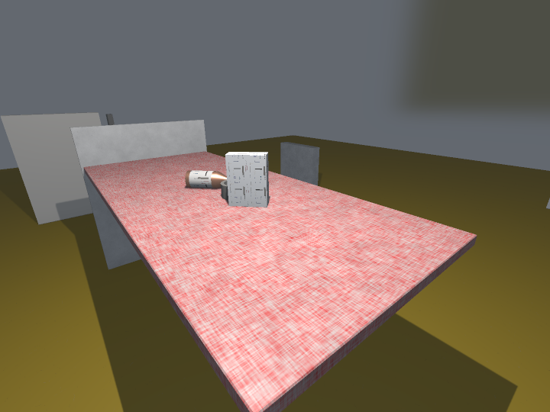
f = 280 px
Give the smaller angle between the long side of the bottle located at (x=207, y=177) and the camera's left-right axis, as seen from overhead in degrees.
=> 8
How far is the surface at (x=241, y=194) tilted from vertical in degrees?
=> 0
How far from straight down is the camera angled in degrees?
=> 69
